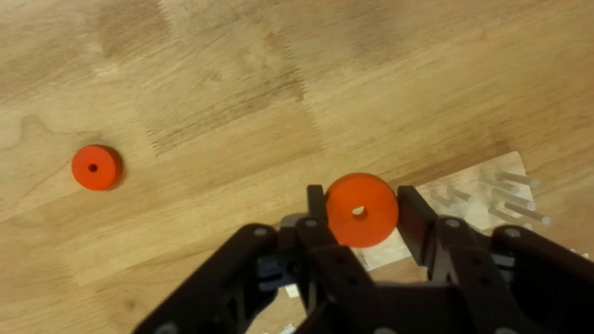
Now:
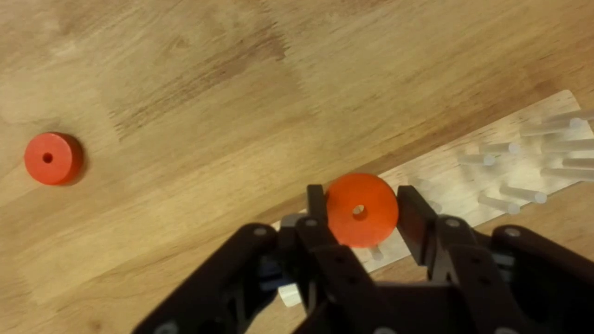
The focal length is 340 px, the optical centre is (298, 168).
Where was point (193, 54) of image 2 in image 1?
[225, 88]
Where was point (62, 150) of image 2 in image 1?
[106, 163]
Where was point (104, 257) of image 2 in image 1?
[139, 251]
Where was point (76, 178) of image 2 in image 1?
[115, 185]
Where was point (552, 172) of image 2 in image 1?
[495, 212]
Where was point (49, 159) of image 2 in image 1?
[94, 169]
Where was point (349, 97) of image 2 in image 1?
[352, 138]
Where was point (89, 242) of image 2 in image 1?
[126, 238]
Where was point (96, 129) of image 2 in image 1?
[135, 144]
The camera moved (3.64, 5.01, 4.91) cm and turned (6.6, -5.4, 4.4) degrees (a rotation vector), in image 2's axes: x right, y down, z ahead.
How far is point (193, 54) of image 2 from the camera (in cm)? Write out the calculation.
Match in image 1: (225, 88)
Lens distortion: small
With the camera's turn undone = (225, 88) rotated by (-6.6, 5.4, -4.4) degrees = (255, 134)
Parallax in y = 134 − 54 = 80 px
Pixels from centre = 134 − 168 = -34 px
Depth = (focal length × move down − pixels from centre × move ahead) ÷ parallax = (340 × 5.01 − (-34) × 4.91) ÷ 80 = (1703.4 − (-166.94)) ÷ 80 = 1870.34 ÷ 80 = 23.4 cm
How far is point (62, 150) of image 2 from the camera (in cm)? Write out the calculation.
Match in image 1: (106, 163)
Lens distortion: small
With the camera's turn undone = (106, 163) rotated by (-6.6, 5.4, -4.4) degrees = (147, 215)
Parallax in x = 147 − 62 = 85 px
Pixels from centre = 147 − 298 = -151 px
Depth = (focal length × move right − pixels from centre × move ahead) ÷ parallax = (340 × 3.64 − (-151) × 4.91) ÷ 85 = (1237.6 − (-741.41)) ÷ 85 = 1979.01 ÷ 85 = 23.3 cm
